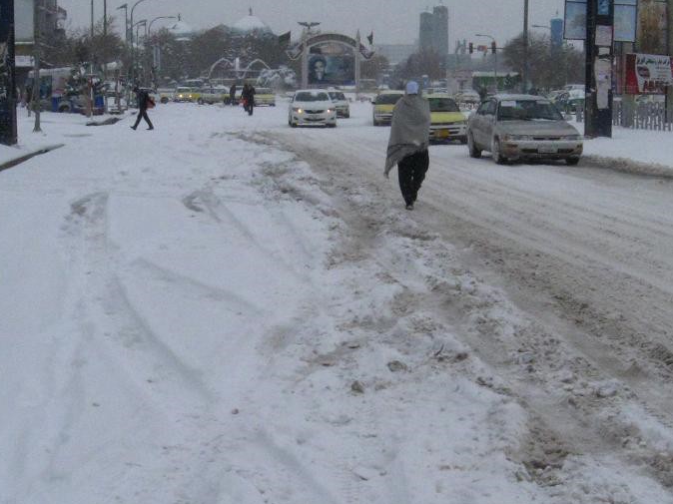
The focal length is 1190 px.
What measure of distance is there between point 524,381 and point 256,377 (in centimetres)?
159

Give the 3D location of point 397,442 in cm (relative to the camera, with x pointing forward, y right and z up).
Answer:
(587, 30, -93)

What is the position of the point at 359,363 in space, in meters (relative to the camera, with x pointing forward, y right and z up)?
(7.44, 0.15, -0.69)

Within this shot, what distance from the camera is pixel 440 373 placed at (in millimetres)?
7152

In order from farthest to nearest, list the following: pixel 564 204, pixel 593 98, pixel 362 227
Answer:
pixel 593 98
pixel 564 204
pixel 362 227

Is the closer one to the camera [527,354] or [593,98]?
[527,354]

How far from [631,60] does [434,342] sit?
30356 mm

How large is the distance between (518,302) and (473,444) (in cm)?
353

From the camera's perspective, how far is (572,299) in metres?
9.27

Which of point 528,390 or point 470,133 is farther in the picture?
point 470,133

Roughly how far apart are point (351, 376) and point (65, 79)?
6769 centimetres

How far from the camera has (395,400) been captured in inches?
260

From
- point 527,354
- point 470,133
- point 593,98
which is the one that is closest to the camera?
point 527,354

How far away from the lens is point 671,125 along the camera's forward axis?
123ft

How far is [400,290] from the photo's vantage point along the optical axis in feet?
31.8

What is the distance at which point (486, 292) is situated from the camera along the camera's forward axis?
31.5 feet

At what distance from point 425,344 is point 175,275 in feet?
10.6

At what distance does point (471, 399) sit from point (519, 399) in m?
0.26

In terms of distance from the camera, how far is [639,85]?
3643 cm

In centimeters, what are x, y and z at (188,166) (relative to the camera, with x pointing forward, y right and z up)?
(2289, -285, 166)

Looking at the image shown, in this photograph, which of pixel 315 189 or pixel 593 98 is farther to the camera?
pixel 593 98

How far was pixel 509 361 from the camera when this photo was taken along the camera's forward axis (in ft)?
24.3

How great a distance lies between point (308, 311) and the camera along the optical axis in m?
9.00
